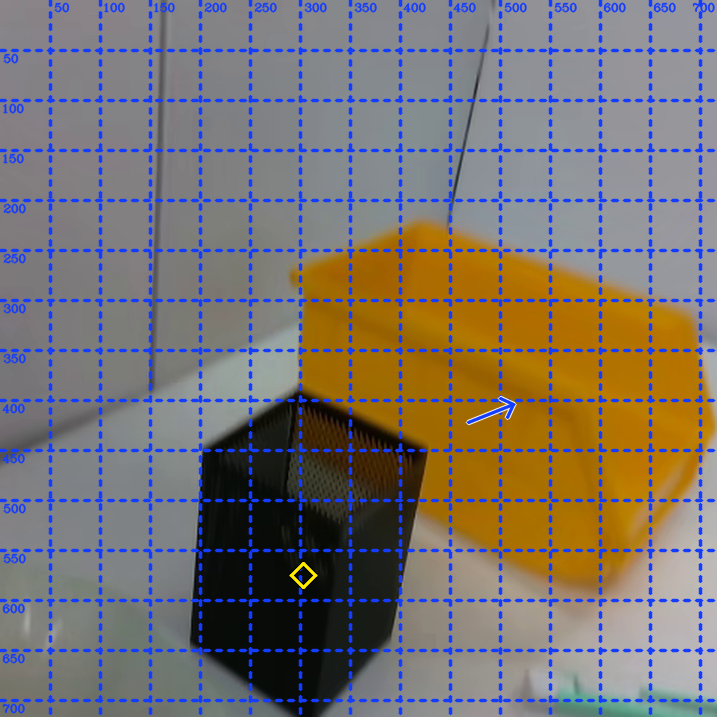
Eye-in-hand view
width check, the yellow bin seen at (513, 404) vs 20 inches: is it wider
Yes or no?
no

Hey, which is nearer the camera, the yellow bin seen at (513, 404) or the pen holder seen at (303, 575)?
pen holder

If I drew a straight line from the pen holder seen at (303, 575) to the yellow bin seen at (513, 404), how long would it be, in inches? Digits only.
6.3

